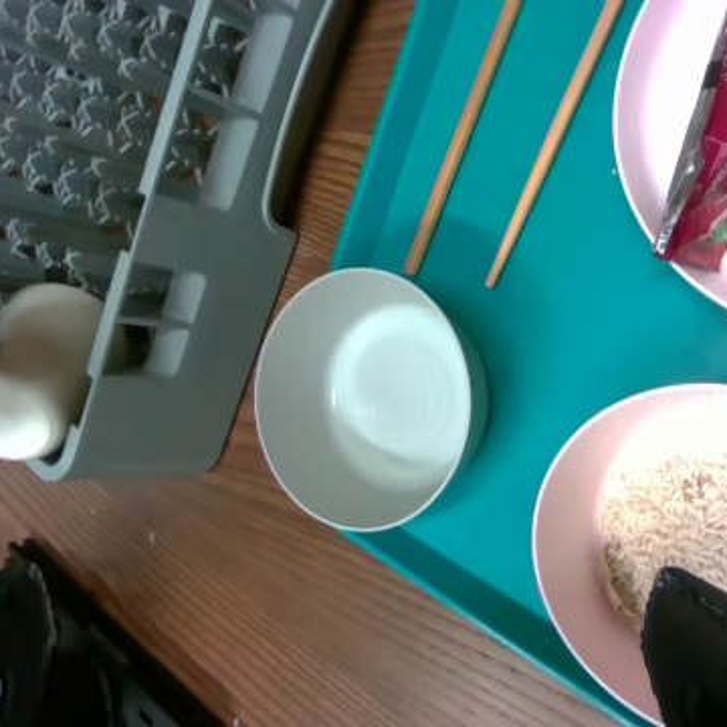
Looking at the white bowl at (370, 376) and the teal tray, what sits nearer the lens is the teal tray.
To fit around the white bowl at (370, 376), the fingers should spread 0.114 meters.
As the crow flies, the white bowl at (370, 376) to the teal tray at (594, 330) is 0.114 meters.
